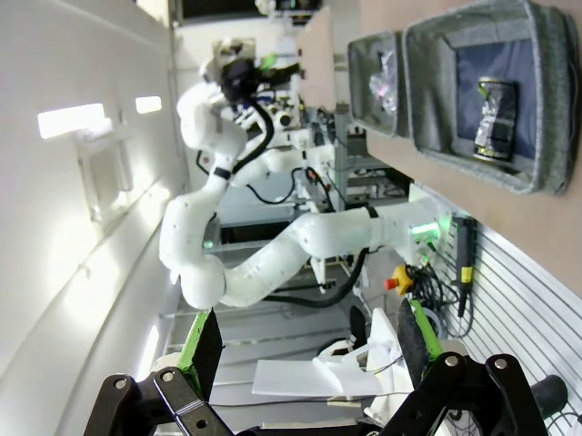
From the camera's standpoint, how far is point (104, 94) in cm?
270.2

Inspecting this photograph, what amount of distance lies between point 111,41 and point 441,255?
11.996 feet

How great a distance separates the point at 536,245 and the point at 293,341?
11.750ft

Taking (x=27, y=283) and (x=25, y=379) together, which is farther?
(x=27, y=283)

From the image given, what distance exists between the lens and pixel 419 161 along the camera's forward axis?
2.222 feet

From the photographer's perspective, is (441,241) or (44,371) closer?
(441,241)

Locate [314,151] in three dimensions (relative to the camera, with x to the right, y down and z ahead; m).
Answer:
(0.146, -0.451, 1.984)

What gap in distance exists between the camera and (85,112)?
7.710ft

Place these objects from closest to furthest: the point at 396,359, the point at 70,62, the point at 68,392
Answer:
the point at 396,359, the point at 68,392, the point at 70,62

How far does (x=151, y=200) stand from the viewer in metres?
3.82

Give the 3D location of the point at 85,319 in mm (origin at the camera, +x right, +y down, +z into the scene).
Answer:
(-1501, 690, 2067)

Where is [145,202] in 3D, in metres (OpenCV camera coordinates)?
(-1.665, -0.271, 3.586)

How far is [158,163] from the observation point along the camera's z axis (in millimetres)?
4212

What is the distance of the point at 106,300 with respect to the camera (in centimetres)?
243.0

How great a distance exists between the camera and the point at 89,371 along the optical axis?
6.417 ft

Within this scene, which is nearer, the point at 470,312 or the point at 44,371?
the point at 470,312

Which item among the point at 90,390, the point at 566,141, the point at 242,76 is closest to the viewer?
the point at 566,141

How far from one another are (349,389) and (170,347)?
3004 millimetres

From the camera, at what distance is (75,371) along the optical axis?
1.78 metres

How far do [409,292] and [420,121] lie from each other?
69.8cm

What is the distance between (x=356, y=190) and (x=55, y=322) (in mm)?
2246

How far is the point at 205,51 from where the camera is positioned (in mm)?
4820

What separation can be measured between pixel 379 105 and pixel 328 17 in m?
1.12
